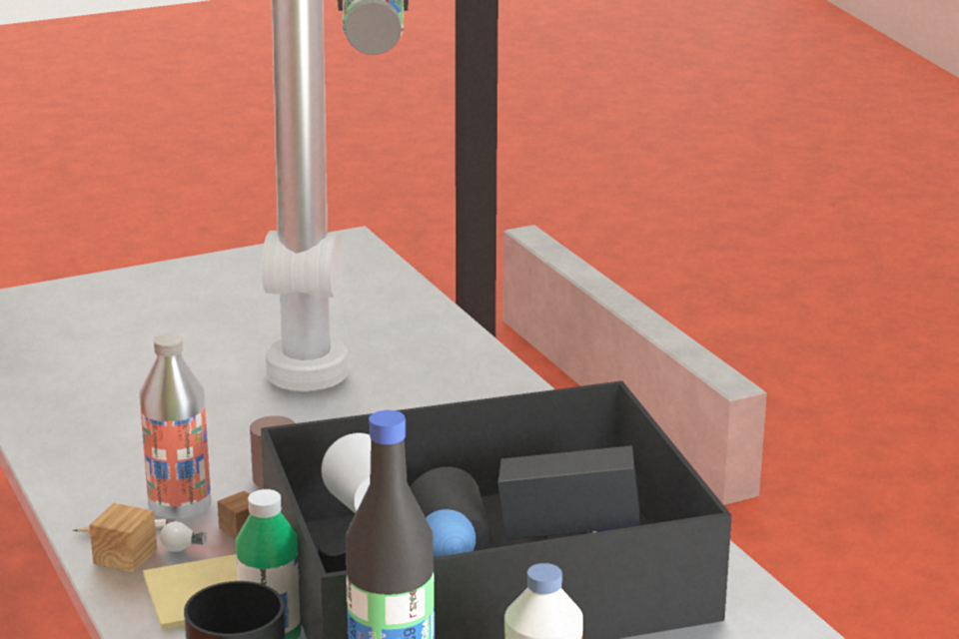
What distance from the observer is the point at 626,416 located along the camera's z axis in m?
2.040

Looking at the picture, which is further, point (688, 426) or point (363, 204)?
point (363, 204)

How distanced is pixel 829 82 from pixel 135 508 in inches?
155.30

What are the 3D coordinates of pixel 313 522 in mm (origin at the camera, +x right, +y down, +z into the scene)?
(-177, 217, 2009)

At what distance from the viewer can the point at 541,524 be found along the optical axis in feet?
6.132

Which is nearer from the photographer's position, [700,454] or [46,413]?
[46,413]

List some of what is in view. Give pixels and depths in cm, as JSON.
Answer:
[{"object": "bottle", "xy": [543, 608], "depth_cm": 164.1}, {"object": "bulb", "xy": [180, 537], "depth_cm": 194.4}]

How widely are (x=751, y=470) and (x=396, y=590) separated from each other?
69.17 inches

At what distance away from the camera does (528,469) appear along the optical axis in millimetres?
1876

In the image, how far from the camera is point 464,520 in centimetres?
180.7

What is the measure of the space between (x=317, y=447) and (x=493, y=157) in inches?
65.55

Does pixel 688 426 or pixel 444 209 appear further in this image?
pixel 444 209

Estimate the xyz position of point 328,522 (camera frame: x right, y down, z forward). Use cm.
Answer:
(-16.1, 21.7, 200.9)

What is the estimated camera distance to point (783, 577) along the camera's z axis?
307.9cm

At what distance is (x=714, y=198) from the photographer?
4660mm

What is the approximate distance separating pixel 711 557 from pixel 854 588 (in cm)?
131.4

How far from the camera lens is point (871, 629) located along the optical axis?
294.4 centimetres

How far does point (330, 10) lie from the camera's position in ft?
20.444
